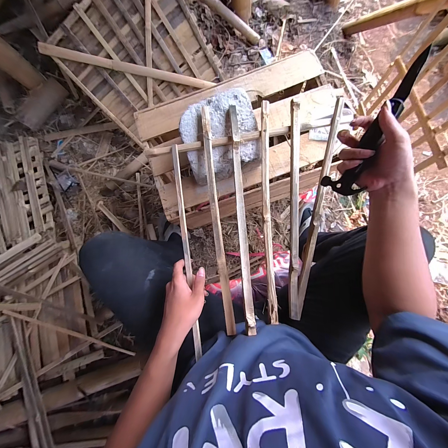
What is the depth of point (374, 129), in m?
0.306
